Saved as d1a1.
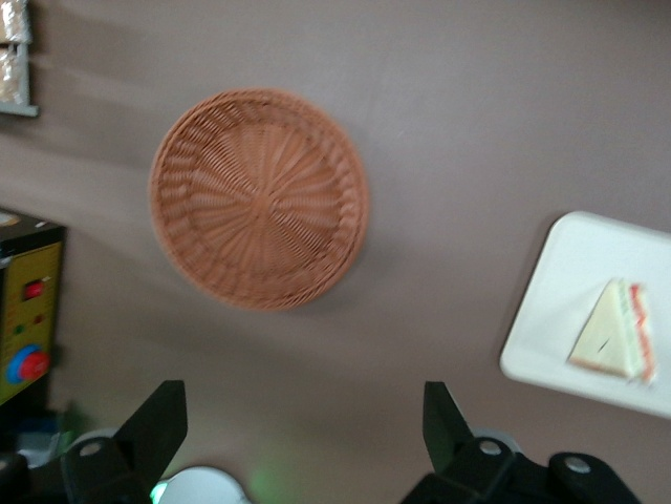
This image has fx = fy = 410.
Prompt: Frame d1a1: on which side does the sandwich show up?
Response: right

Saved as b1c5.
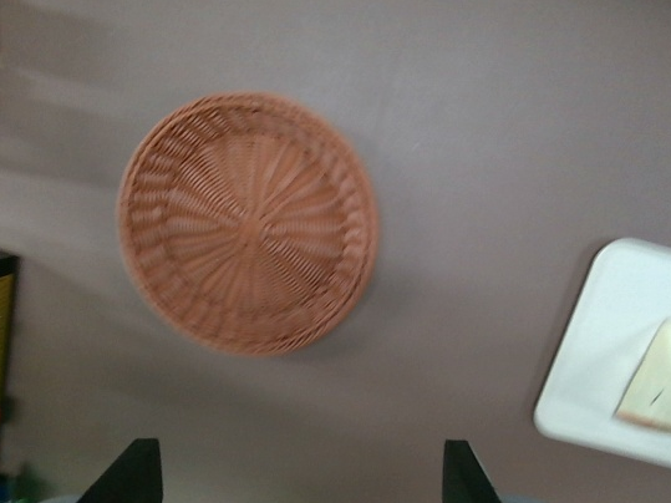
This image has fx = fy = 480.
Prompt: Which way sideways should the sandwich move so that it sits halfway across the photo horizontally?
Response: left

